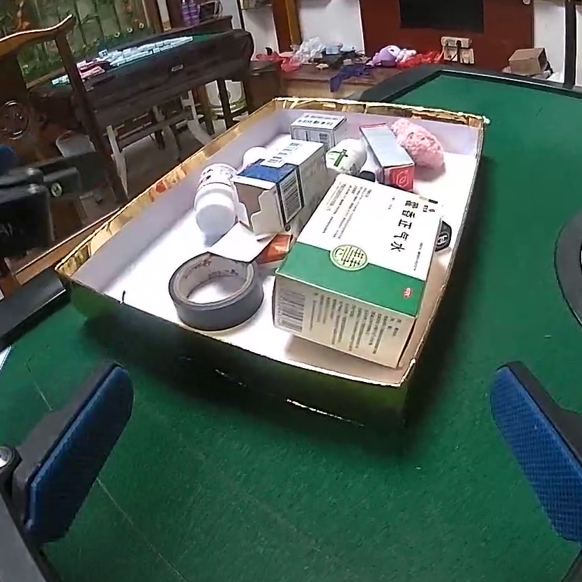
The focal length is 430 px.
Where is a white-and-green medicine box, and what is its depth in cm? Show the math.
Location: (349, 284)
Endpoints: (294, 243), (424, 288)
Span in the image = √((424 - 294)² + (288 - 243)²) = 138 px
Real span ≈ 6.9 cm
Distance = focal length · real span / span in the image = 430 · 6.9 / 138 = 21.5 cm
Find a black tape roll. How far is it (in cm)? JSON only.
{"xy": [240, 306], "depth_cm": 25.0}
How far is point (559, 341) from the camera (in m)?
0.211
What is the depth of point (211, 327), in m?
0.250
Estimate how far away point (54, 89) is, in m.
1.531
